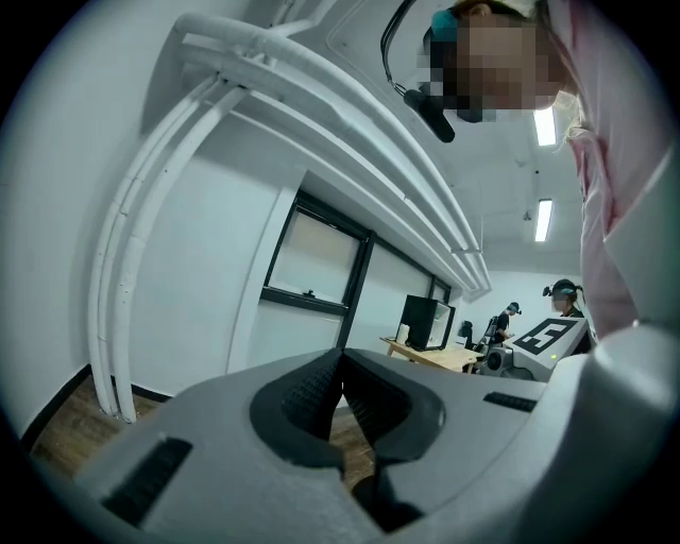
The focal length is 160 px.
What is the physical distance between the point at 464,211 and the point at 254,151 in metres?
3.583

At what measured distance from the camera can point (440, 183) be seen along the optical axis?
997 millimetres

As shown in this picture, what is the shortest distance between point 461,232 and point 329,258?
1.438 meters

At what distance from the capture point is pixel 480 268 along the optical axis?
227.0 cm

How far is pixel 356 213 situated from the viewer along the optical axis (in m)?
1.426

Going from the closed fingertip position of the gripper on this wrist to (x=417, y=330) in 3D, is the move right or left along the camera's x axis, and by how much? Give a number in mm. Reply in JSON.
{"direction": "right", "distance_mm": 711}

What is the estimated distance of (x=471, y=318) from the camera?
10.878 ft

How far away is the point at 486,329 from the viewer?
3.010 m

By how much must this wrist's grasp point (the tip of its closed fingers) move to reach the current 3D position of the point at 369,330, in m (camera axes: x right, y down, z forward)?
(0.321, 0.657, 1.721)

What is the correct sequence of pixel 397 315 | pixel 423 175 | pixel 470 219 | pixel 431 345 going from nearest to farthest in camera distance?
1. pixel 423 175
2. pixel 431 345
3. pixel 397 315
4. pixel 470 219

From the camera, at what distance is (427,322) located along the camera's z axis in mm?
1337

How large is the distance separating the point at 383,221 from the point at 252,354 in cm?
162.4

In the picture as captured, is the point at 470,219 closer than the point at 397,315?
No

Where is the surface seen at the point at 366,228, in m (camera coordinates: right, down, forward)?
(0.261, -0.454, 1.669)

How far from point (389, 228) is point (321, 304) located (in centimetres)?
99.2

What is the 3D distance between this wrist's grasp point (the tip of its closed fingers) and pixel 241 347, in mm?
1011

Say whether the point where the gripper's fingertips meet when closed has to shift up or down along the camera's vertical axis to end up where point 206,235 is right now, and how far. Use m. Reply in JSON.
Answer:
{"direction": "up", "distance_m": 0.246}

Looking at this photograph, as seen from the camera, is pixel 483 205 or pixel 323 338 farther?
pixel 483 205

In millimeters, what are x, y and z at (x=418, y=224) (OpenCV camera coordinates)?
(879, -539, 1707)

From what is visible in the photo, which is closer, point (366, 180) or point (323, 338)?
point (366, 180)

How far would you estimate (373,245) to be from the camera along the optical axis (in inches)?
67.35

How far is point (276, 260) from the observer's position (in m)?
1.232

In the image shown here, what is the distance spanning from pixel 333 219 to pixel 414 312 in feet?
3.947

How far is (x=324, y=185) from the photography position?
112.4 cm

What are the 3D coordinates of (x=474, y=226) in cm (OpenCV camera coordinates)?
(300.4, -101.2, 295.9)

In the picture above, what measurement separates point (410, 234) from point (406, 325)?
3.263ft

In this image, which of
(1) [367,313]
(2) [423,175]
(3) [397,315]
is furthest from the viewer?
(3) [397,315]
